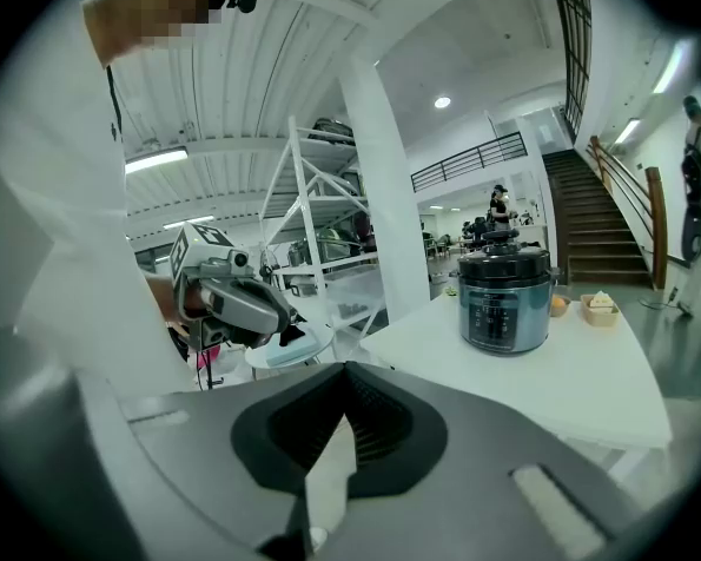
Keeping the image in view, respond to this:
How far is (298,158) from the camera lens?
919 mm

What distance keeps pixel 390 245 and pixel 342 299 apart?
501 mm

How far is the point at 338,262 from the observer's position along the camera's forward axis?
3.709 ft

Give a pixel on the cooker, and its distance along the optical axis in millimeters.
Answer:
(506,297), 302 millimeters

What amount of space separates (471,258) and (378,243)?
0.836 metres

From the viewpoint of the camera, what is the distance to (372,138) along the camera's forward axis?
38.95 inches

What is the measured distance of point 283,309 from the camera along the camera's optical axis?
0.550ft

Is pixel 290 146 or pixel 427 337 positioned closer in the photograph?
pixel 427 337

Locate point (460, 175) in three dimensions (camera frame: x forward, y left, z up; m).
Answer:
(5.068, -3.806, 3.637)

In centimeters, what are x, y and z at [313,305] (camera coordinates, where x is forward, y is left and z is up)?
(165.7, 34.6, -24.1)

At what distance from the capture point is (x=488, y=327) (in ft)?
1.117

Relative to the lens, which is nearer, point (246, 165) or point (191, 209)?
point (246, 165)

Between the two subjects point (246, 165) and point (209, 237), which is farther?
point (246, 165)

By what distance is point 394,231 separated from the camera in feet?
3.466

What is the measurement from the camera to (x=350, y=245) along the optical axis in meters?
1.242

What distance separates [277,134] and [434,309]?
2869 mm

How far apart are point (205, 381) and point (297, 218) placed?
167.2cm

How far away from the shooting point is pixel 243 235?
15.336 feet
